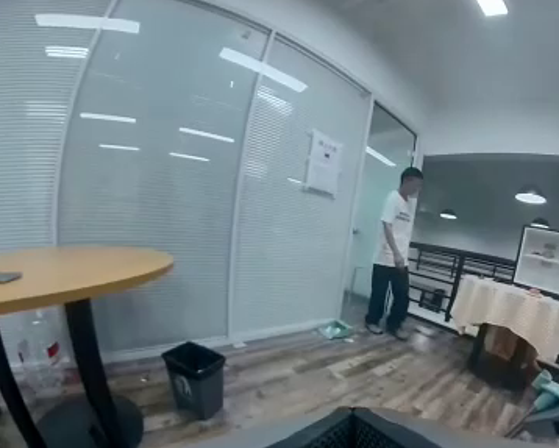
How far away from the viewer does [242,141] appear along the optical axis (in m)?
1.68

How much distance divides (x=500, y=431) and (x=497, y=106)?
120.83 inches

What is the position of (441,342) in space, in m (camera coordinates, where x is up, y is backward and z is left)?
(-1.097, -1.714, -1.541)

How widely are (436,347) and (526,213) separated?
3927 millimetres

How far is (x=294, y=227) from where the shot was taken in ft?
6.23

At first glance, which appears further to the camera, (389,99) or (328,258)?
(389,99)

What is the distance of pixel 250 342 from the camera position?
1675 mm

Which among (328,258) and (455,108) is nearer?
(328,258)

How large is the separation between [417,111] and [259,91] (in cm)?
199.4

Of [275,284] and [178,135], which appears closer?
[178,135]

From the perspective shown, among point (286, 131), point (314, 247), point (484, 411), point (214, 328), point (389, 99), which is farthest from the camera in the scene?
point (389, 99)

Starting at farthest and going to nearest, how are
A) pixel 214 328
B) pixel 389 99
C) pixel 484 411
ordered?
pixel 389 99 > pixel 214 328 > pixel 484 411

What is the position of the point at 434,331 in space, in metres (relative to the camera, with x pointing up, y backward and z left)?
(-1.118, -1.997, -1.668)

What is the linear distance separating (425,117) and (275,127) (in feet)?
6.92

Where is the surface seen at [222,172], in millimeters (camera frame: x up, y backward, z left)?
(336, -1623, 369)

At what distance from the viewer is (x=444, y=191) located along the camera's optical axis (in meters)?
4.58

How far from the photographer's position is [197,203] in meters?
1.56

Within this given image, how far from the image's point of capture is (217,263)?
1.62m

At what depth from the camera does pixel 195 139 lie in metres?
1.53

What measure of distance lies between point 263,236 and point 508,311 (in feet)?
5.65

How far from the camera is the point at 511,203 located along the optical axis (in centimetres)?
337.3

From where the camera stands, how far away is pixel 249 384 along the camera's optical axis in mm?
1157

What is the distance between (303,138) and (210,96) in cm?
73.0
